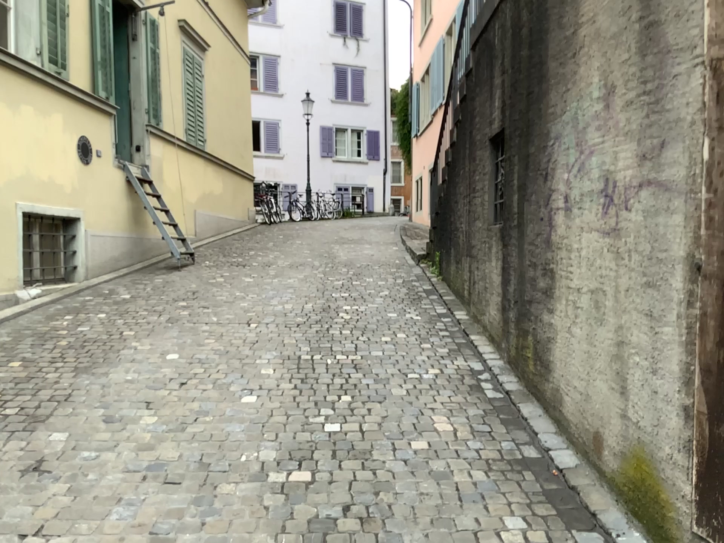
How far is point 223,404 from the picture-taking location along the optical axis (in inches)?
147

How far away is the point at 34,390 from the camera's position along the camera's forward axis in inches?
148

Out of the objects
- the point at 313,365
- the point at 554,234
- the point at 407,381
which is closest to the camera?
the point at 554,234

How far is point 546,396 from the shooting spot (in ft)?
11.6

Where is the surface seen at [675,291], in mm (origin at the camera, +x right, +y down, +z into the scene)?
(1148, 70, 2135)

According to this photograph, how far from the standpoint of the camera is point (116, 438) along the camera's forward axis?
3.20 metres

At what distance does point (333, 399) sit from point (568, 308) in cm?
158

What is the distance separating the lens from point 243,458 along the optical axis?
120 inches

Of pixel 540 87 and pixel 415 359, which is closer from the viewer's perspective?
pixel 540 87

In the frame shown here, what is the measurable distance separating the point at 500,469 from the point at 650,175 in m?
1.60

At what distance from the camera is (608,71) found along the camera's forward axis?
8.81 ft

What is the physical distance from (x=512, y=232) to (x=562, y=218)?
3.31 ft

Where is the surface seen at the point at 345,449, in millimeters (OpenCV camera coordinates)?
(-59, 949, 3172)

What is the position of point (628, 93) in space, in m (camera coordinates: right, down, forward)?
(1.14, -0.75, 2.49)

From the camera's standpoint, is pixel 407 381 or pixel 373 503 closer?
pixel 373 503

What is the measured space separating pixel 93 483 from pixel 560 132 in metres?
2.98

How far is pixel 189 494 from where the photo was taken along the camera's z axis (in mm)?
2682

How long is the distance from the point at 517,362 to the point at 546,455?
108 centimetres

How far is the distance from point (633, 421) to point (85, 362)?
3774 mm

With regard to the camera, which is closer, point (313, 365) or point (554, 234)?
point (554, 234)

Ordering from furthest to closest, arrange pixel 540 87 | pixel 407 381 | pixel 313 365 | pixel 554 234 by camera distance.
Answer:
pixel 313 365, pixel 407 381, pixel 540 87, pixel 554 234

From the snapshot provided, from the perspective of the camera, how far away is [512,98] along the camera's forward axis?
170 inches

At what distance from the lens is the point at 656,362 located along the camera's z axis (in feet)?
7.48
